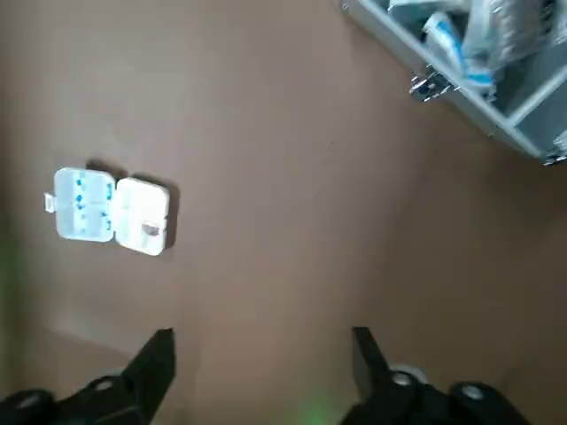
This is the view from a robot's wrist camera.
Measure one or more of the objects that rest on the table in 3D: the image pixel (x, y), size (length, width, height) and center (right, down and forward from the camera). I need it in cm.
white plastic pill box: [87, 204]; [19.9, 11.0, 3.5]; [-26.6, -0.8, 50.0] cm

